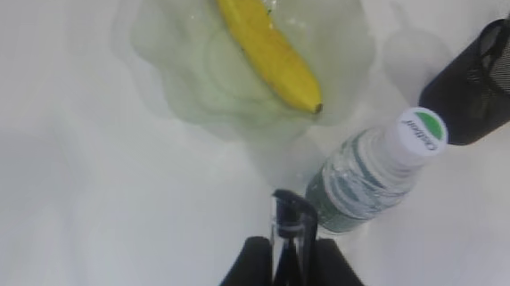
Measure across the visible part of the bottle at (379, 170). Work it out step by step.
True size ≈ 5.2 cm
Edge pixels: (358, 133), (398, 202)
Size in pixels = sqrt((398 - 358)^2 + (202 - 133)^2) = 80 px
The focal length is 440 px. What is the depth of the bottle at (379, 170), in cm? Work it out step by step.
Depth = focal length * true size / size in pixels = 440 * 5.2 / 80 = 28.6 cm
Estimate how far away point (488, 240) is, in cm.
42.7
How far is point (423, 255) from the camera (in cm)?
40.9
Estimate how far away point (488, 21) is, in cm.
52.1
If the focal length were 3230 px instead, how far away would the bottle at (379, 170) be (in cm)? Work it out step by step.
Depth = focal length * true size / size in pixels = 3230 * 5.2 / 80 = 209.9 cm
